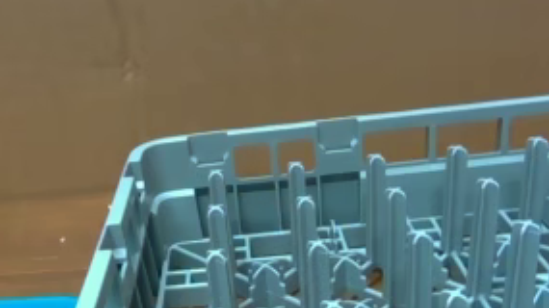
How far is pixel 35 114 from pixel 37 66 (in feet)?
0.161

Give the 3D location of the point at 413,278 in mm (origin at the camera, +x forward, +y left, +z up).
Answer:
(344, -74, -68)

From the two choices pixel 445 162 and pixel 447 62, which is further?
pixel 447 62

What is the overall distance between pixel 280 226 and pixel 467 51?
23.4 centimetres

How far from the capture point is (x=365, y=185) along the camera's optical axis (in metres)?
0.469

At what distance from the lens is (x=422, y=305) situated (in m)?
0.348

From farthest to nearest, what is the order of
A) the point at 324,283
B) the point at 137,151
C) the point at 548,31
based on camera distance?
the point at 548,31 → the point at 137,151 → the point at 324,283

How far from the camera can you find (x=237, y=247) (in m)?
0.478

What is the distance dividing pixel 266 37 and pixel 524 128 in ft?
0.743

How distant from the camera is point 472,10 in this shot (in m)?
0.561

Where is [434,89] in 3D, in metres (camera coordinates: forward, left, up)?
(0.589, -0.142, 0.057)

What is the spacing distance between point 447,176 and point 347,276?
10.3 centimetres

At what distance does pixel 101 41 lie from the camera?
57.5 cm

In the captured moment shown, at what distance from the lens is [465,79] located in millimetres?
586

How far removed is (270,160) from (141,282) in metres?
0.136

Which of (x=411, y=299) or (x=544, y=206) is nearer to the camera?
(x=411, y=299)

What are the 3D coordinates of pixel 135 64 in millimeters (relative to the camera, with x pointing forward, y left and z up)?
(583, 130, 83)

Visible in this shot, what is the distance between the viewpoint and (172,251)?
18.17 inches

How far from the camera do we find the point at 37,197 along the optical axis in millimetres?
641

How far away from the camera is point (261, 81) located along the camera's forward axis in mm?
589

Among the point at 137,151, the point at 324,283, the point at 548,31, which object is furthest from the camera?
the point at 548,31

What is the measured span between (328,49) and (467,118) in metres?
0.156
